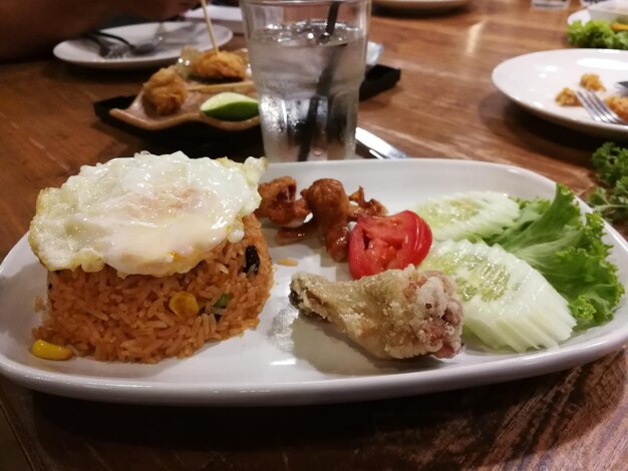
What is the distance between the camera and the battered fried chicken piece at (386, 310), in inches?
About 16.5 inches.

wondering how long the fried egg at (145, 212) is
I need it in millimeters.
About 118 millimeters.

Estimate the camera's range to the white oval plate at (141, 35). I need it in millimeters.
About 961 millimeters.

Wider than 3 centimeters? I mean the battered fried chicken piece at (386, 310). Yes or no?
Yes.

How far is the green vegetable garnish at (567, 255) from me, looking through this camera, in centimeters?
About 45.0 centimeters.

